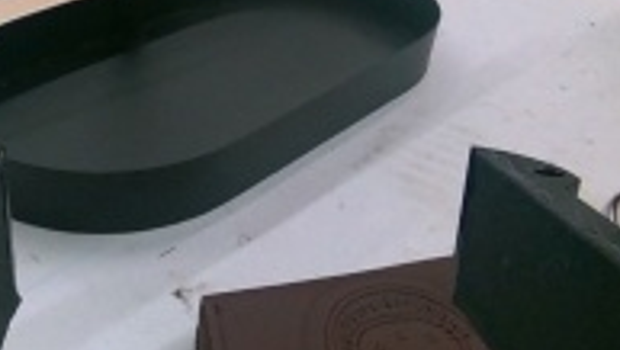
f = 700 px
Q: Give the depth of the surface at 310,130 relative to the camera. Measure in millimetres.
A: About 321mm
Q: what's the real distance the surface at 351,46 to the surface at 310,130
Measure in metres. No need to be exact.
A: About 0.13m
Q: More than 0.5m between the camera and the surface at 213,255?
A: Nope
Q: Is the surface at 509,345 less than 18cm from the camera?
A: Yep
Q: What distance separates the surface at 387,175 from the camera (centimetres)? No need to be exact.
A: About 32cm
